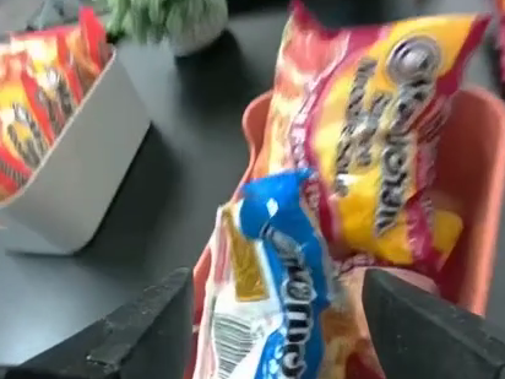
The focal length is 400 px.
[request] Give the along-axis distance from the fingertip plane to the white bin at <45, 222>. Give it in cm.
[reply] 19.6
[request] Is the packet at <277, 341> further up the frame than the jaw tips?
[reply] no
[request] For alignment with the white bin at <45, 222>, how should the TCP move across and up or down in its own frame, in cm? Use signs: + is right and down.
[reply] [-16.8, 5.7]
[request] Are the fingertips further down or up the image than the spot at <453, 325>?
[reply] up
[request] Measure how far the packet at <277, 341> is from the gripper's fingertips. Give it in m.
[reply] 0.017
